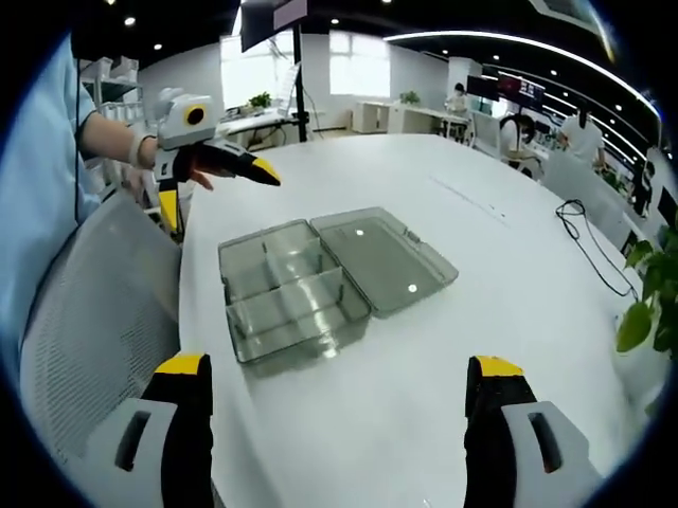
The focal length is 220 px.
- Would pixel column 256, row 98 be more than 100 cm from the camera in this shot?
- yep
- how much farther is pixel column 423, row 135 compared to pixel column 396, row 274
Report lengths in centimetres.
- 73.8 cm
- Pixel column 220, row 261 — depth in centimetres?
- 22.4 cm
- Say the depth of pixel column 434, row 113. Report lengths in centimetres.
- 279.3 cm
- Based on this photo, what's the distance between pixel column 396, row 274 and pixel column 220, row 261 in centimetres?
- 19.2 cm
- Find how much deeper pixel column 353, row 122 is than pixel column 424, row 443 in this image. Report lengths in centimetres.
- 409.2 cm
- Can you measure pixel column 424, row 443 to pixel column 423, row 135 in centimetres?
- 120.8 cm
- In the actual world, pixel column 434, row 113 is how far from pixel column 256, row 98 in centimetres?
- 271.2 cm
